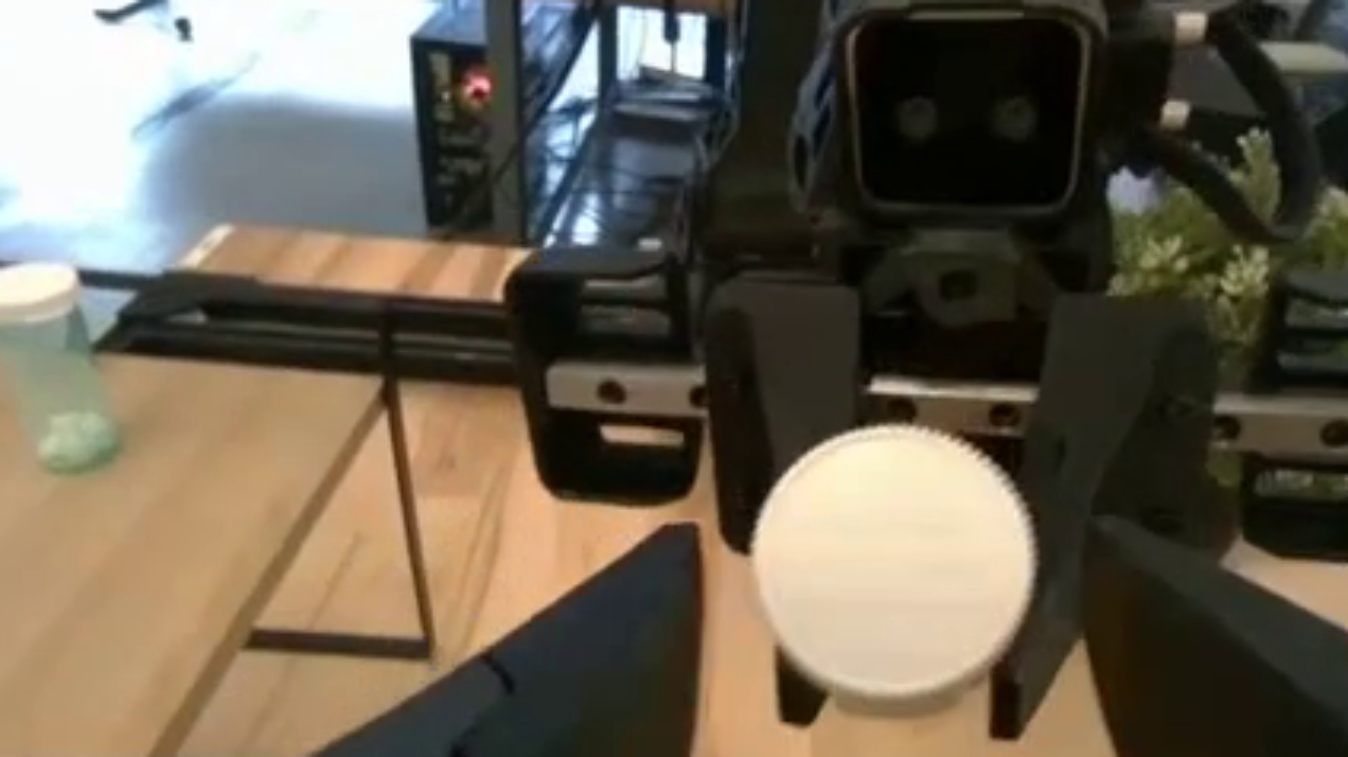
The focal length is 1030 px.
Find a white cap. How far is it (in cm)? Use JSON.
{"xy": [894, 558], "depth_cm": 9.7}
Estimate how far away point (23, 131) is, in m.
2.805
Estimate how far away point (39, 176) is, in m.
2.607
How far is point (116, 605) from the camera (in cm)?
28.0
